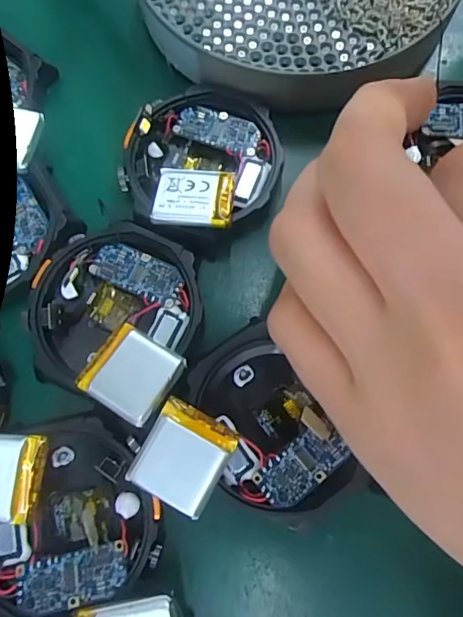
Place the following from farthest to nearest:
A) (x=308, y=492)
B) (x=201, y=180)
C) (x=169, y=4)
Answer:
1. (x=169, y=4)
2. (x=201, y=180)
3. (x=308, y=492)

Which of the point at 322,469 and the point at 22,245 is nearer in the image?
the point at 322,469

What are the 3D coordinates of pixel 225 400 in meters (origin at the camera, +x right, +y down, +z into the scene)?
(-0.002, 0.026, 0.130)

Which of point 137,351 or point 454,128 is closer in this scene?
point 137,351

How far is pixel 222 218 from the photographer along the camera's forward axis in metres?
0.129

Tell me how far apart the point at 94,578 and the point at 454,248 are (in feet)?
0.365

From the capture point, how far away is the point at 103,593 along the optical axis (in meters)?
0.111

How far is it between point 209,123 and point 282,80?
1.03 inches

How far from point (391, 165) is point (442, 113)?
83 millimetres

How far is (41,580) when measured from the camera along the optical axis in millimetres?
114

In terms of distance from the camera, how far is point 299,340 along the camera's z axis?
10.7 centimetres

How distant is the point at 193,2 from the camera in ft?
0.526

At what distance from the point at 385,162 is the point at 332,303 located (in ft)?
0.095

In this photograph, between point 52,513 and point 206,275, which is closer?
point 52,513

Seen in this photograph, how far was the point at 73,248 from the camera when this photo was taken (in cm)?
13.7

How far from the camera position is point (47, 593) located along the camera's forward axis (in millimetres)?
113

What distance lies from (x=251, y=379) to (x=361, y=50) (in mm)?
116

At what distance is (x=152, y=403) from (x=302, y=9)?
141mm

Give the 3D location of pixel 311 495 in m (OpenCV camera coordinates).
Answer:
(0.021, 0.048, 0.117)

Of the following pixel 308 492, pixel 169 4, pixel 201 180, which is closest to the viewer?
pixel 308 492

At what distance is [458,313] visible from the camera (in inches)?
2.83

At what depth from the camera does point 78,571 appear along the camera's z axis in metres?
0.114

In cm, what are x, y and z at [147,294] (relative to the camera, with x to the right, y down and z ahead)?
(-2.5, -0.4, 13.5)
